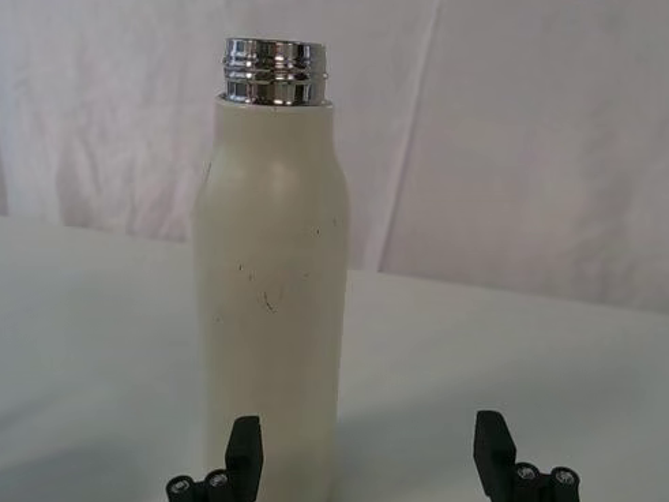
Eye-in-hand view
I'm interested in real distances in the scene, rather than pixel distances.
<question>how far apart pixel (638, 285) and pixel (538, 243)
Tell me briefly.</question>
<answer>As the crow flies, pixel (638, 285) to pixel (538, 243) is 12 cm.</answer>
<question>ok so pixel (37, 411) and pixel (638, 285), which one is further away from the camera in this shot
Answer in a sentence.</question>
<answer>From the camera's viewpoint, the farther of pixel (37, 411) and pixel (638, 285) is pixel (638, 285).</answer>
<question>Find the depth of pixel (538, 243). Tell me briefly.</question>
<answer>Measured from the camera, pixel (538, 243) is 57 cm away.</answer>
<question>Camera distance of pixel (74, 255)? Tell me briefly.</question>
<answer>The distance from the camera to pixel (74, 255) is 57 cm.</answer>
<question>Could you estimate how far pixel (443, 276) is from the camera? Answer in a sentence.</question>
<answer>Seen from the camera, pixel (443, 276) lies at a depth of 61 cm.</answer>
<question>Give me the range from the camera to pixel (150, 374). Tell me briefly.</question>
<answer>Pixel (150, 374) has a depth from the camera of 38 cm.</answer>
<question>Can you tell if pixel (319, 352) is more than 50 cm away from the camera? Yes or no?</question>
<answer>No.</answer>
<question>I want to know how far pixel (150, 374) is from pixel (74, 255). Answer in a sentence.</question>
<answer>The actual distance between pixel (150, 374) and pixel (74, 255) is close to 25 cm.</answer>
